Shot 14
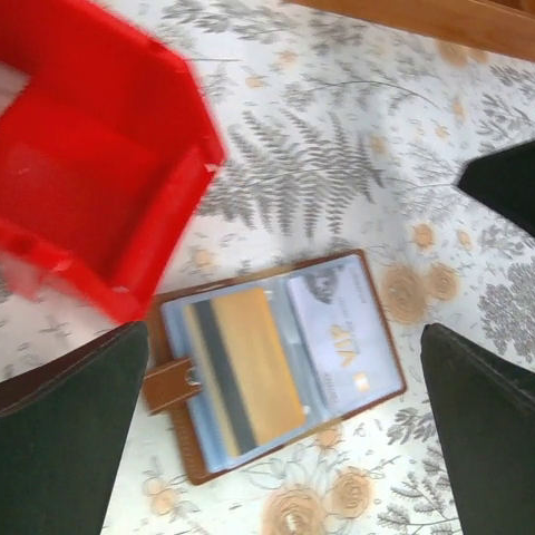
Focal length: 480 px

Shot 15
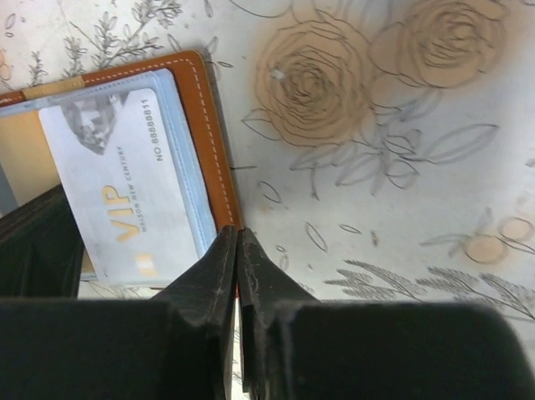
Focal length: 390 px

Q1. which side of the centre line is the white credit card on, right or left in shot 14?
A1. Right

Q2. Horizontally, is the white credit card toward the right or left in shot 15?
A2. Left

